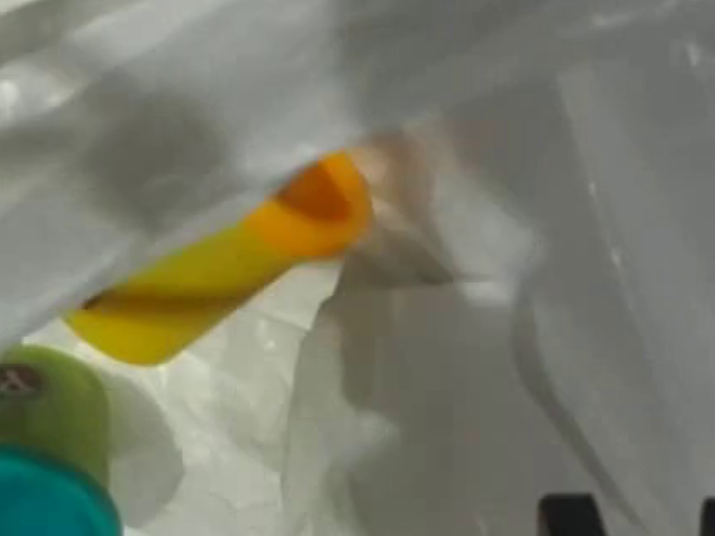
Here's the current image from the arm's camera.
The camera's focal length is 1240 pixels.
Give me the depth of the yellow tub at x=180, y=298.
Roughly 25.9cm from the viewpoint.
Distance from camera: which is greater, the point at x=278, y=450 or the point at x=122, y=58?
The more distant is the point at x=278, y=450.
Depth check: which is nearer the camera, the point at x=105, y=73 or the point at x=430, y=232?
The point at x=105, y=73 sits closer.
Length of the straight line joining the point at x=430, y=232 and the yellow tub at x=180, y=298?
Looks like 5.7cm.
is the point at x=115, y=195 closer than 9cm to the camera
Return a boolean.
False
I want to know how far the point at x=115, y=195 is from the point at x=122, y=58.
roughly 2.4cm
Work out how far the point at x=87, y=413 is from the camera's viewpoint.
I'd estimate 28.4cm.
